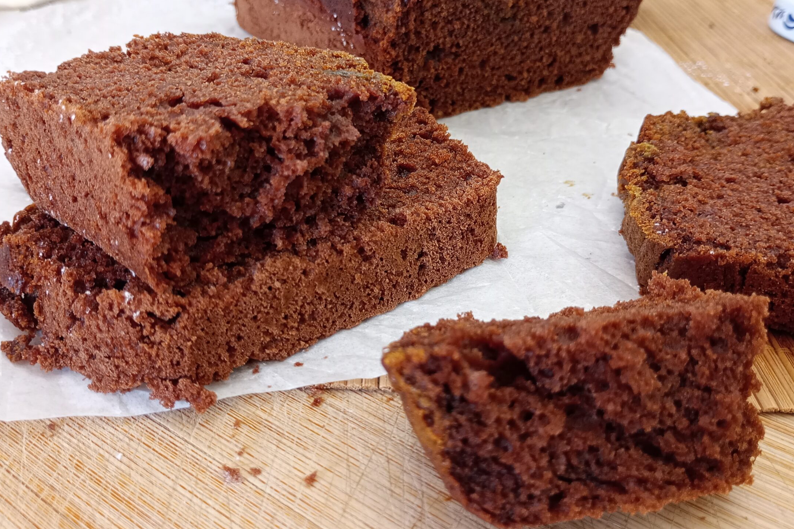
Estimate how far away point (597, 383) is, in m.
0.128
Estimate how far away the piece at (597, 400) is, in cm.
14.0
